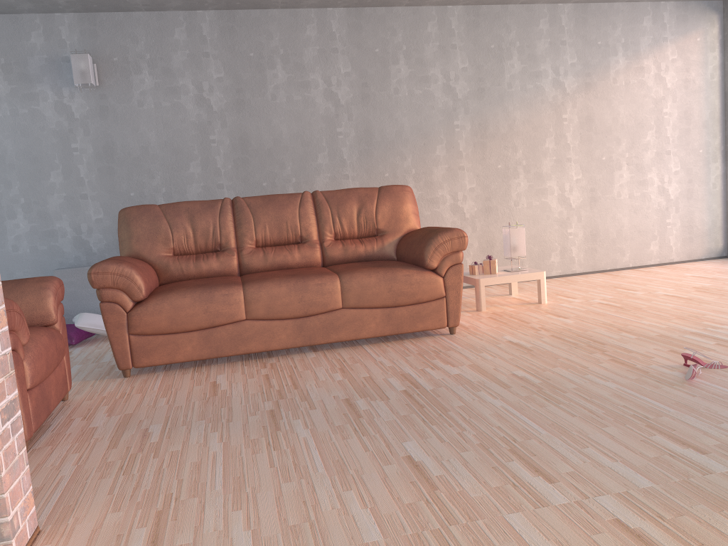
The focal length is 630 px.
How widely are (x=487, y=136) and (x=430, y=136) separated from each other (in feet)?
1.74

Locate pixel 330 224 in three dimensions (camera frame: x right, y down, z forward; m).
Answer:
(-0.23, -0.34, 4.35)

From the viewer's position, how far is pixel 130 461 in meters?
2.28

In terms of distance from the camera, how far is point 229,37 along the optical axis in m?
5.08

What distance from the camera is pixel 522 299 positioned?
490 centimetres

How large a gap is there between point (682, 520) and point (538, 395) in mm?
1048

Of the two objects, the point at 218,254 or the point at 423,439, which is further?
the point at 218,254

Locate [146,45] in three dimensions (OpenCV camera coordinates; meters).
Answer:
(-1.71, -1.78, 4.95)

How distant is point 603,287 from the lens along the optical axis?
514 cm

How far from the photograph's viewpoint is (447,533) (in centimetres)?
162

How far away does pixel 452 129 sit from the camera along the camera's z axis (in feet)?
18.2

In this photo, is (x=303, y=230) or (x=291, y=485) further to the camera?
(x=303, y=230)

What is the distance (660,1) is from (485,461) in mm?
5467

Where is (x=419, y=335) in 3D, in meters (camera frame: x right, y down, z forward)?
(0.35, 0.39, 3.96)

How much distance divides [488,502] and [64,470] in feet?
4.93

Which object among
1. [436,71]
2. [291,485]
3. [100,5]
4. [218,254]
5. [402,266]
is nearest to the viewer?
[291,485]

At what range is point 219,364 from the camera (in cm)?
363

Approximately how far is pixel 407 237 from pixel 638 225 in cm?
290

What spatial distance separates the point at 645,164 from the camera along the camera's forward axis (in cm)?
600

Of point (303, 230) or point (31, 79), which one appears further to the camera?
point (31, 79)

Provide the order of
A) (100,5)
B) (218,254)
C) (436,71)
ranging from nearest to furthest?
(218,254), (100,5), (436,71)

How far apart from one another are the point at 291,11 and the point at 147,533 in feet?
14.6

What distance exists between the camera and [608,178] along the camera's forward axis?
5.93 metres
